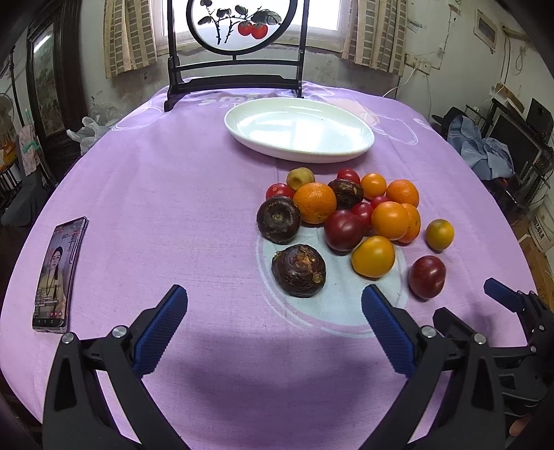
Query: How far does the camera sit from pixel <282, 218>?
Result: about 0.195 meters
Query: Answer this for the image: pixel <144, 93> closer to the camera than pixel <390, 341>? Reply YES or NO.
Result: NO
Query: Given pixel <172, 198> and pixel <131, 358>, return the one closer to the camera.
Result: pixel <131, 358>
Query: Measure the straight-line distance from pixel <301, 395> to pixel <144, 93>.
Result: about 1.473 meters
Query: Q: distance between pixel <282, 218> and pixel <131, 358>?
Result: about 0.164 meters
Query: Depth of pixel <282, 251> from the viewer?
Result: about 0.178 meters
